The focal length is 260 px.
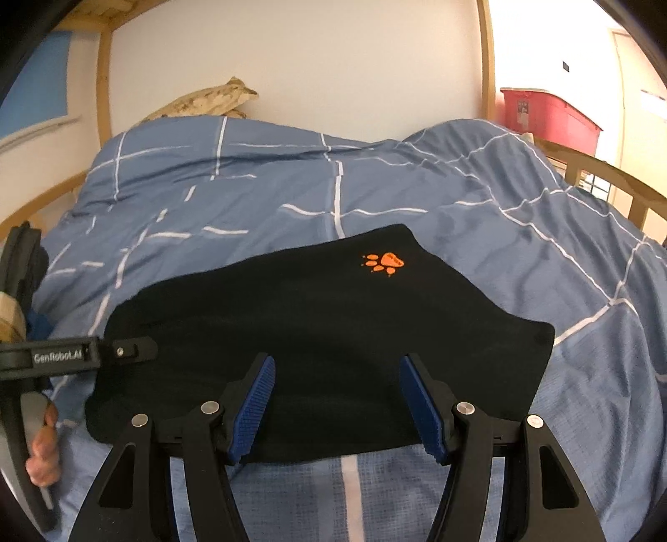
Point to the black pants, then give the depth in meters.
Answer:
(317,334), 0.171 meters

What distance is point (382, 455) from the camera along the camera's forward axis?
0.373 ft

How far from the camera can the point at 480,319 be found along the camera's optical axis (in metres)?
0.179

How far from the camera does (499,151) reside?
566mm

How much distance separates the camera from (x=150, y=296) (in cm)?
18.3

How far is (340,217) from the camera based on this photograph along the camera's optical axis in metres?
0.361

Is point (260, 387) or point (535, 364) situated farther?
point (535, 364)

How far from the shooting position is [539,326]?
162 mm

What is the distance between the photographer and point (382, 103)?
861 mm

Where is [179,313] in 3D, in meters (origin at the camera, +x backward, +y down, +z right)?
(-0.184, 0.022, -0.132)

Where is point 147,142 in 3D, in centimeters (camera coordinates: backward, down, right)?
(-50.0, -41.7, -54.9)

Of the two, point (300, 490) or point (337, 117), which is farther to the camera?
point (337, 117)

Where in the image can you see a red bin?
(546,117)

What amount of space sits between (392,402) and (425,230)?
10.02 inches

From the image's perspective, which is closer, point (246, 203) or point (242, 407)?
point (242, 407)

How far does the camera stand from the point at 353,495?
0.316ft

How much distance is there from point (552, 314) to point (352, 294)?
0.201 meters

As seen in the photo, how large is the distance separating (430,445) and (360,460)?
61mm

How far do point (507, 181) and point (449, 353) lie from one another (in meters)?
0.561
